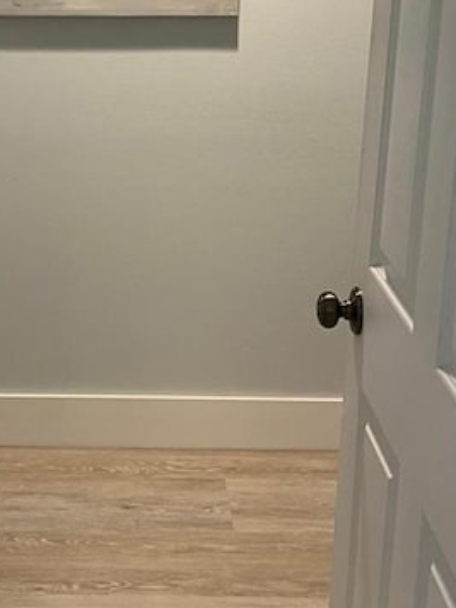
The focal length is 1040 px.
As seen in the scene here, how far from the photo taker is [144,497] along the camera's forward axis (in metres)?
2.80

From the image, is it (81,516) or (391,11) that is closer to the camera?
(391,11)

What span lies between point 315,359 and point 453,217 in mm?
1826

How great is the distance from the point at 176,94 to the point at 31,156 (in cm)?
42

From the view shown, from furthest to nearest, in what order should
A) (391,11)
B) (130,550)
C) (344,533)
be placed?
(130,550) > (344,533) > (391,11)

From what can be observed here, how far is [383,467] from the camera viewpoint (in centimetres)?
153

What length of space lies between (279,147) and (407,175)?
142 centimetres

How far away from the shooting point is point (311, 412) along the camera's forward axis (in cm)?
302

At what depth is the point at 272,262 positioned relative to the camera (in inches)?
113

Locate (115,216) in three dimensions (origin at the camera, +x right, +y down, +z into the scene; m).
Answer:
(-0.30, -0.24, 2.77)

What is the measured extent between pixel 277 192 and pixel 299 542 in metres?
0.88

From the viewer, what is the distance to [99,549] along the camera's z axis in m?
2.59

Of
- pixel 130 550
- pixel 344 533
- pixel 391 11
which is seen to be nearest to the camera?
pixel 391 11

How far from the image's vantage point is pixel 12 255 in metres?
2.79

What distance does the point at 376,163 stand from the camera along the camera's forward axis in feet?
4.92

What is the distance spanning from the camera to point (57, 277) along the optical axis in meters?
2.82

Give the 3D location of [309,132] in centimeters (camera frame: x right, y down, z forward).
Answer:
(21, -45, 273)

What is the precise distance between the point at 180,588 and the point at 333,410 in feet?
2.51

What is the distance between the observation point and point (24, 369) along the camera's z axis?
2.92 meters

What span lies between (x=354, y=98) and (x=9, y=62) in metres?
0.90

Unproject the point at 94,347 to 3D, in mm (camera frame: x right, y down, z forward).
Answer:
(-372, 119, 2910)

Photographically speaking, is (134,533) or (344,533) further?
(134,533)

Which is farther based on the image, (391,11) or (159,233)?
(159,233)
